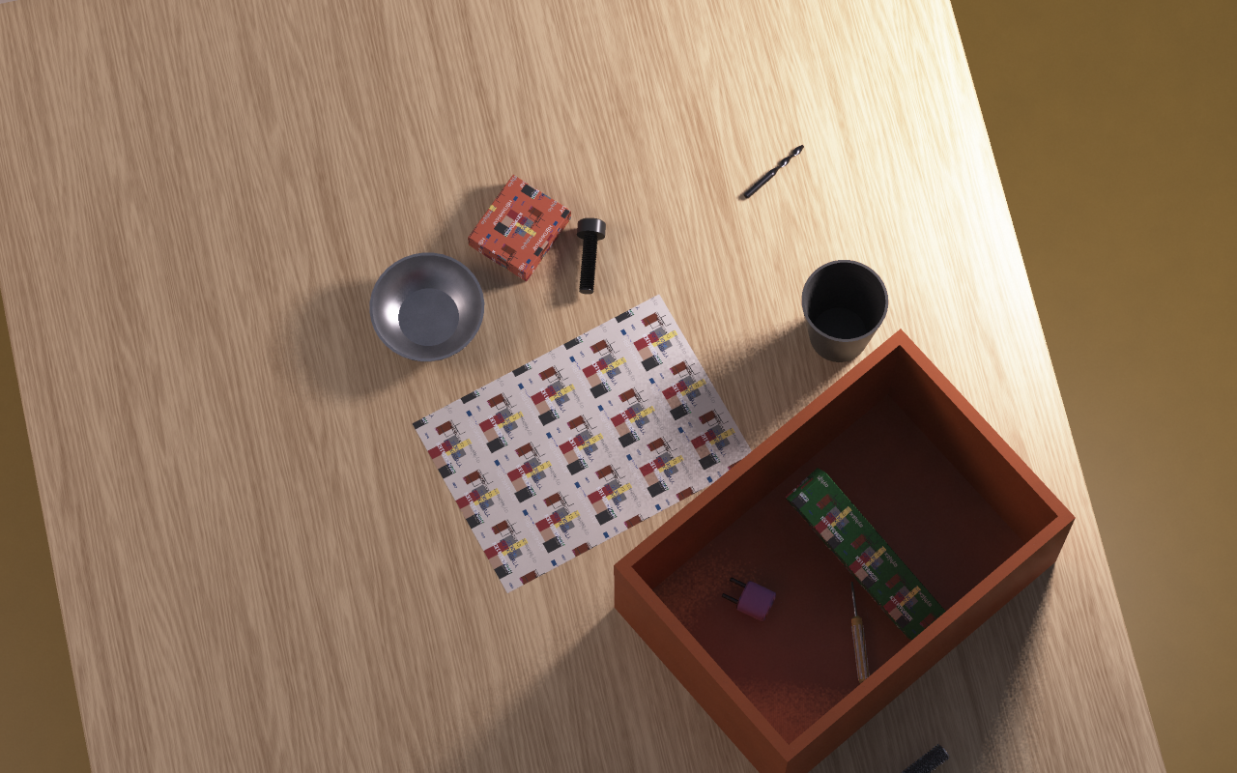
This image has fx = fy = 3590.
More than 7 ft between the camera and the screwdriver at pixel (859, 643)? Yes.
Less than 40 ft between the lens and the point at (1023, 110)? Yes.
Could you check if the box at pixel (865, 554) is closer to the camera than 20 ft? Yes.
